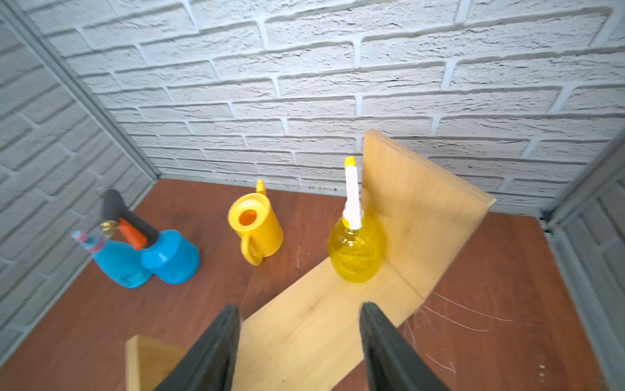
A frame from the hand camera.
In a straight line, how far is the shelf rack at (304, 339) from the fingertips?
1) 21.7 inches 2) 38.5 inches 3) 12.3 inches 4) 68.3 inches
-> 3
